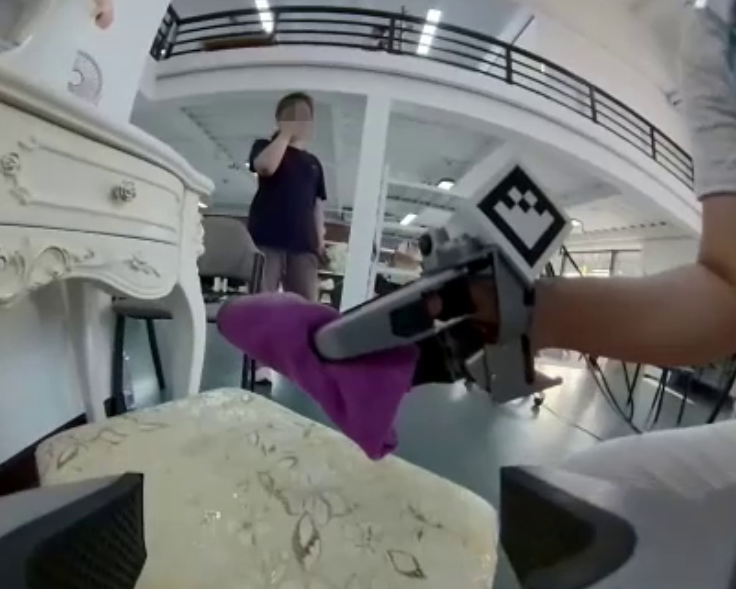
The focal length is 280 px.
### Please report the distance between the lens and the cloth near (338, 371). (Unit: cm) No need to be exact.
17

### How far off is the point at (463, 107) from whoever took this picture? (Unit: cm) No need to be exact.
254

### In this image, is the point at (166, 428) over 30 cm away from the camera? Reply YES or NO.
NO

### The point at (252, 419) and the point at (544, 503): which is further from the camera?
point at (252, 419)

